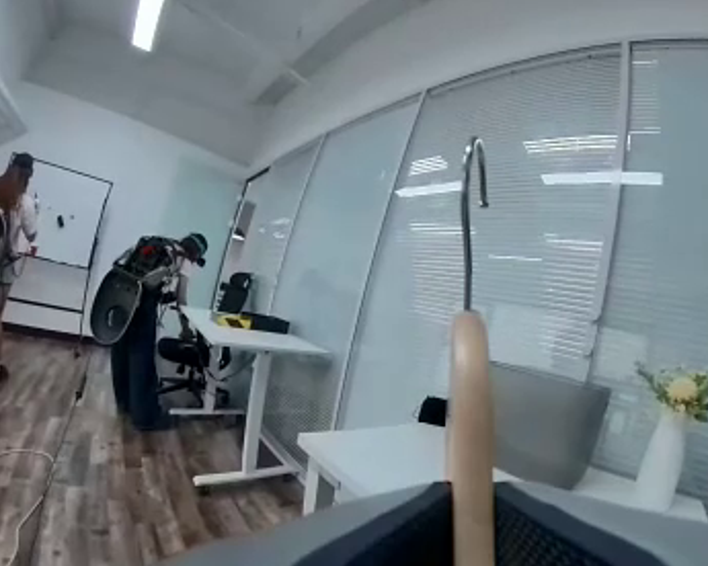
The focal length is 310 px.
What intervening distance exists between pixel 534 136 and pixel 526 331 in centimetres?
82.2

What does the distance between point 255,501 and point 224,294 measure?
2.05 m

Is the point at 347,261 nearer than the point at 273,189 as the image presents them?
Yes

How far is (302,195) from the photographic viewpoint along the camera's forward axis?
2.63 metres

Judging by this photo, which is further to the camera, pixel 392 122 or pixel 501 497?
pixel 392 122

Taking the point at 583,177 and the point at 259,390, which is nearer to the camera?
the point at 583,177

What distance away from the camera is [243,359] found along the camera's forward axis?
2698 mm

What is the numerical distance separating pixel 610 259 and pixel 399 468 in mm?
844

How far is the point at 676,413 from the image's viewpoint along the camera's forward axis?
0.35m

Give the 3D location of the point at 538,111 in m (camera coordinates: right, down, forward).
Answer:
(0.716, -0.774, 1.102)

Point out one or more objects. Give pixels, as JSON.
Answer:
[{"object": "hanger", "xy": [468, 429]}]

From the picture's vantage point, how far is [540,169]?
101.7 centimetres

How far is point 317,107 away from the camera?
3.11m

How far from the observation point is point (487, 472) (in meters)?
0.08

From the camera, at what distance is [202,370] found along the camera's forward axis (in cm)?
260.4

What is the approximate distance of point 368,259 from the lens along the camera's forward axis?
166.2 centimetres

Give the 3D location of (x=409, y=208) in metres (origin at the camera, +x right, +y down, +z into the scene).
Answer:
(0.259, -0.375, 1.533)

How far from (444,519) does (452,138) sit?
1652 millimetres
